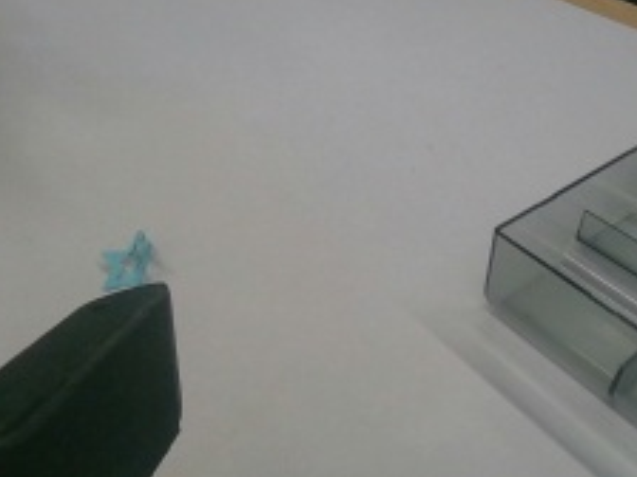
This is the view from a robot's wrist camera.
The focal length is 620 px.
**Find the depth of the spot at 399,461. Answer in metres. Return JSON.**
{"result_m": 0.199}

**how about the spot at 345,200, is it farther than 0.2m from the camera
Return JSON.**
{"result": true}

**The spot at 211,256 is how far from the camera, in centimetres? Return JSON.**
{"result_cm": 27.8}

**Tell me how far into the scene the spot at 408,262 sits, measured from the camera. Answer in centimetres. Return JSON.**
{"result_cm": 27.2}

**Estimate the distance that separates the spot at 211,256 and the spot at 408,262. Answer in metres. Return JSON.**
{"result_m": 0.086}

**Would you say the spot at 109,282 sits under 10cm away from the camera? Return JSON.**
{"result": false}

